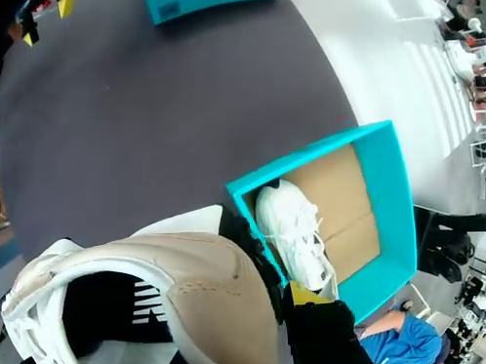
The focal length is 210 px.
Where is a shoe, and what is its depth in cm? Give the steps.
Position in the image: (287, 221)
Edges: (271, 243), (318, 229)
Size in pixels = sqrt((318 - 271)**2 + (243 - 229)**2) = 49 px
Actual size ~ 8.3 cm
Distance from the camera = focal length * actual size / size in pixels = 210 * 8.3 / 49 = 35.6 cm
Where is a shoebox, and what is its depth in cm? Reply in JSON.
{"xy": [351, 173], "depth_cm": 44.3}
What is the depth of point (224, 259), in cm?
8.5
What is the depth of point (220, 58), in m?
0.319
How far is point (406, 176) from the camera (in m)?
0.328
